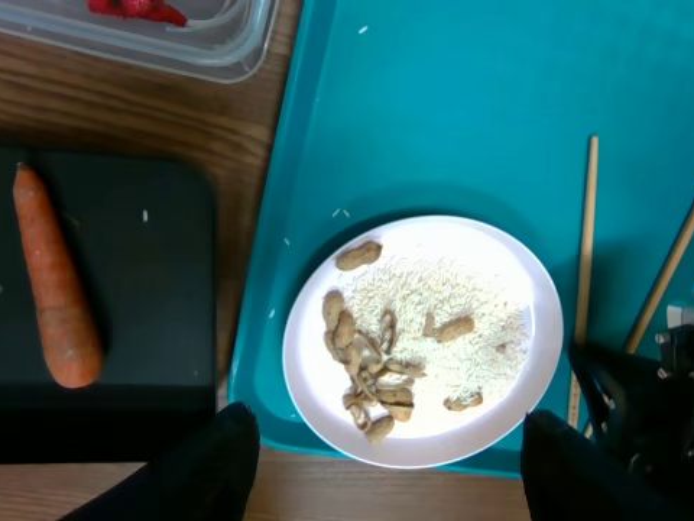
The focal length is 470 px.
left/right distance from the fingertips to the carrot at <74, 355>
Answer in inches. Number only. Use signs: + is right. -7.1
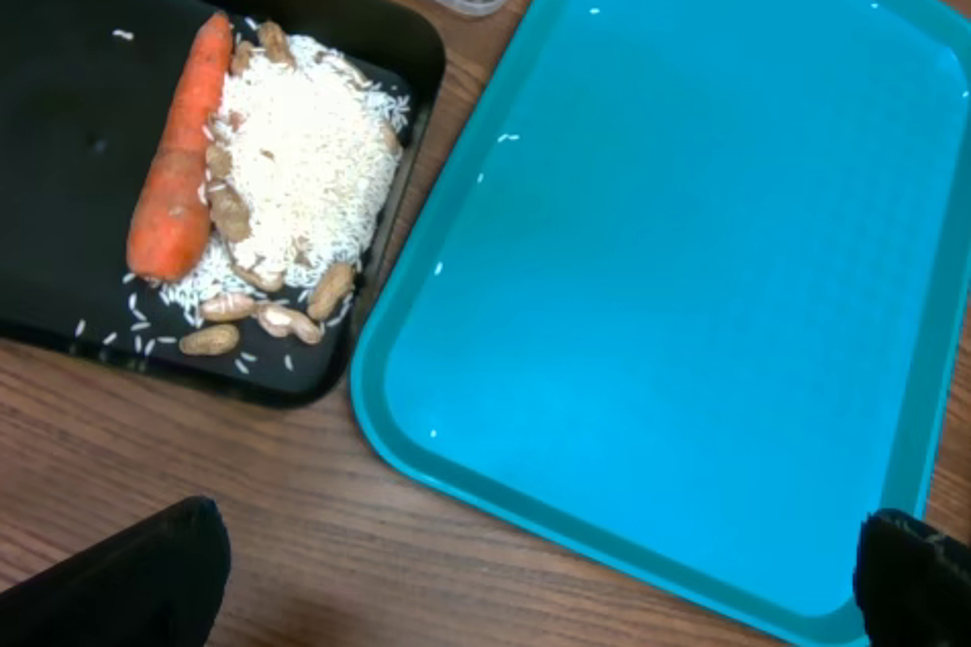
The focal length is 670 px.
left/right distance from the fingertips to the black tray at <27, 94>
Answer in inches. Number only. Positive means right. -8.7
